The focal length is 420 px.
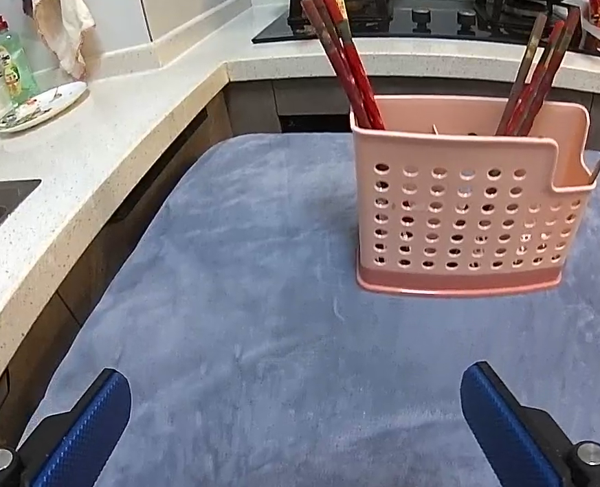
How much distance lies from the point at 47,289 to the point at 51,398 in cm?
11.0

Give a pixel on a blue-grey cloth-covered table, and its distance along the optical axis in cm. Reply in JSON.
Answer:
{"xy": [262, 418], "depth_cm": 27.1}

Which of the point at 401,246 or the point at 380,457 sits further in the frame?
the point at 401,246

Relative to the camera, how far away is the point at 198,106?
24.63 inches

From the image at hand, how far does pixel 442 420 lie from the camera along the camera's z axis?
0.836 ft

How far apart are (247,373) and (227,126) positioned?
1.908 feet

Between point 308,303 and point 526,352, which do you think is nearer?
point 526,352

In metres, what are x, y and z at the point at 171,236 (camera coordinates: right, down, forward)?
(-0.134, -0.007, 0.428)

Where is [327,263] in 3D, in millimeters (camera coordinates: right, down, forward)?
(24, 18, 376)

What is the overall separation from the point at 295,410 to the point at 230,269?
153mm

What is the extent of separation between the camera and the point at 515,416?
0.083m

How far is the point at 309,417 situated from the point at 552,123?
28.6 cm

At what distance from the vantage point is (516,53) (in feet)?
2.024

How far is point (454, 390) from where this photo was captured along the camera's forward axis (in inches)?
10.60

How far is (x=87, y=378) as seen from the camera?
0.993 ft

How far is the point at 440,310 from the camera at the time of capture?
32.4cm

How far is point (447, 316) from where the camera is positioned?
0.318 m

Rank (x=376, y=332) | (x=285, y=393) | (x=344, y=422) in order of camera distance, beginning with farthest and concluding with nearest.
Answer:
(x=376, y=332) > (x=285, y=393) > (x=344, y=422)

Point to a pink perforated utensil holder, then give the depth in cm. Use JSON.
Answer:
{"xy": [469, 206], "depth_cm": 27.4}
